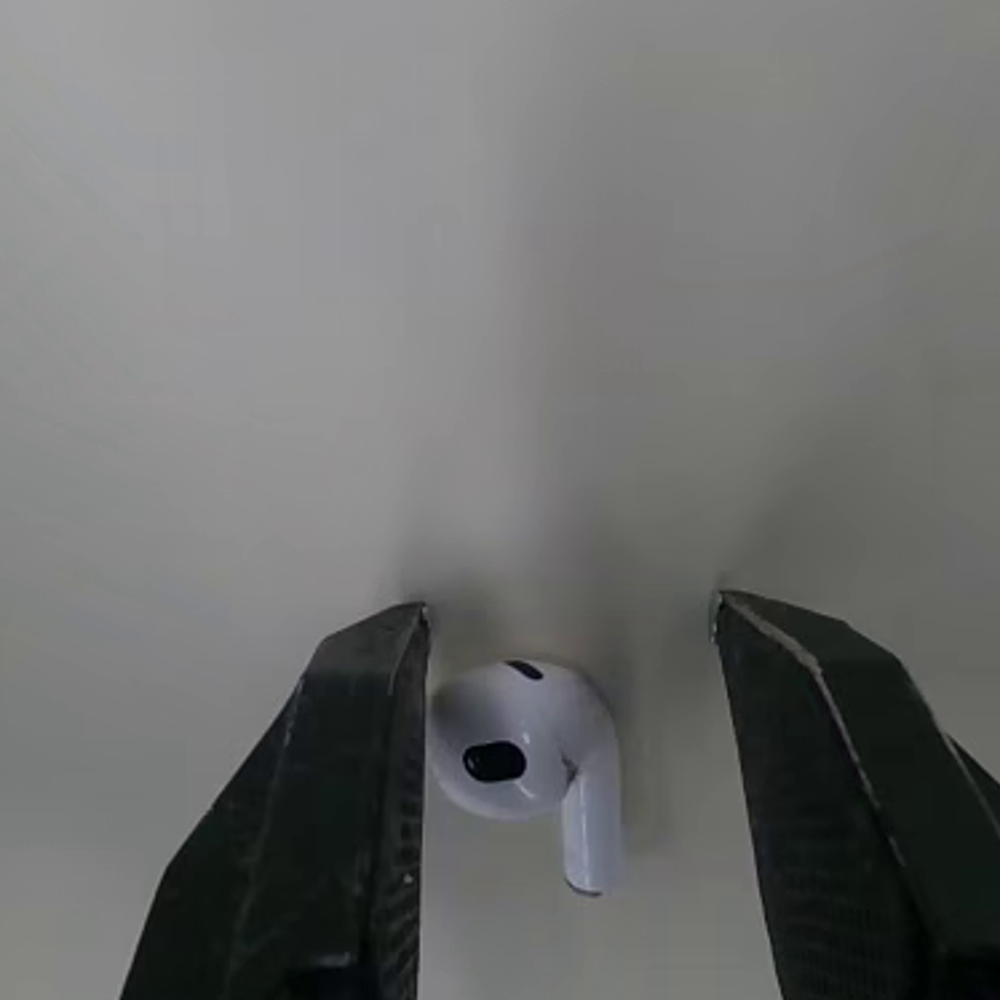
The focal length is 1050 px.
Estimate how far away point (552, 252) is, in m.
0.090
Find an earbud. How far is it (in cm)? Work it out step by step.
Position in the image: (520, 731)
Edges: (440, 782), (619, 775)
Apparent size = sqrt((619 - 440)^2 + (782 - 775)^2) = 179 px
Physical size: about 1.8 cm
Depth = focal length * physical size / apparent size = 1050 * 1.8 / 179 = 10.6 cm
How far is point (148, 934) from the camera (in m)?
0.063
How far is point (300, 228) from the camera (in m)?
0.090
